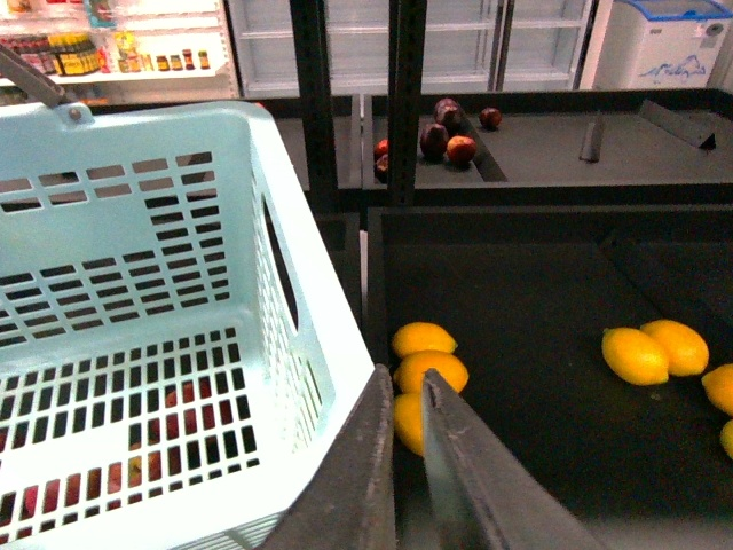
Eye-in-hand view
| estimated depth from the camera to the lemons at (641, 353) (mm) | 575 |
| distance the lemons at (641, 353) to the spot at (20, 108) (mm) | 671 |
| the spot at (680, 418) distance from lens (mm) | 557 |
